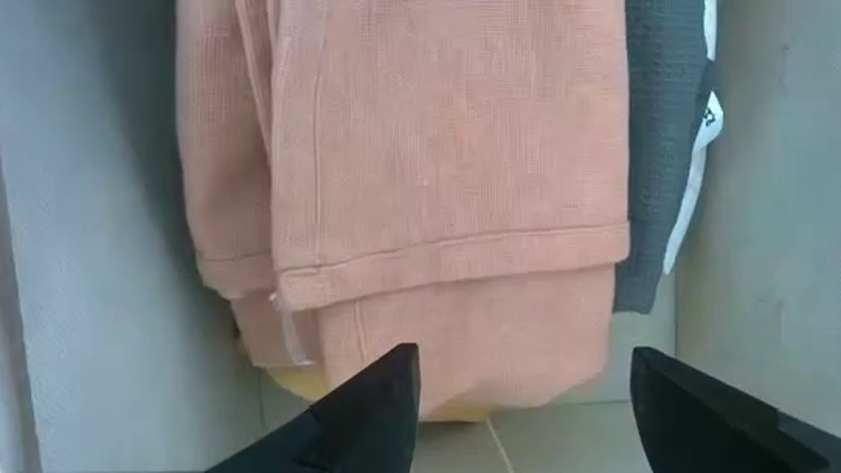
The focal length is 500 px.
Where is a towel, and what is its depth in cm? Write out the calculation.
Location: (446, 171)
Edges: (186, 210), (626, 210)
Apparent span = 626 − 186 = 440 px
Real span ≈ 17.7 cm
Distance from the camera = focal length × real span ÷ apparent span = 500 × 17.7 ÷ 440 = 20.1 cm
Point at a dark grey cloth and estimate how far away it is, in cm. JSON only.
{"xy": [663, 140], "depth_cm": 22.2}
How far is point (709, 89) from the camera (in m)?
0.228
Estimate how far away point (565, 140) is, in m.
0.191
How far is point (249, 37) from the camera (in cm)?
17.3
